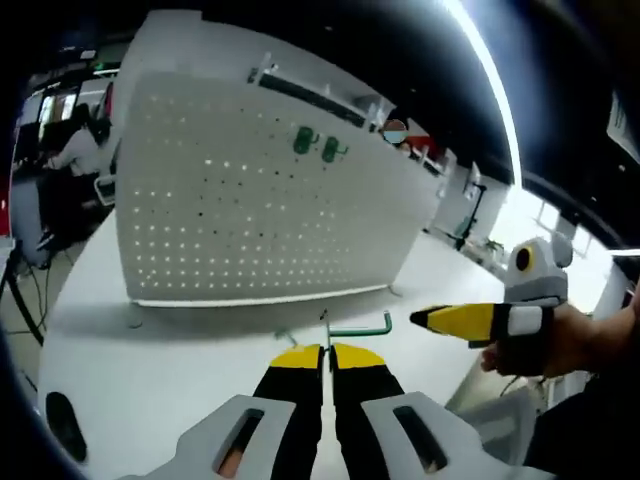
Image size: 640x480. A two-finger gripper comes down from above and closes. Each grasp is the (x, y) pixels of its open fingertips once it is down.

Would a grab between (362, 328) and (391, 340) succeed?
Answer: Yes

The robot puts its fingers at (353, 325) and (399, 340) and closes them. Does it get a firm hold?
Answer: Yes

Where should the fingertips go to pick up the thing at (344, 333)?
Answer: [[333, 313], [391, 334]]

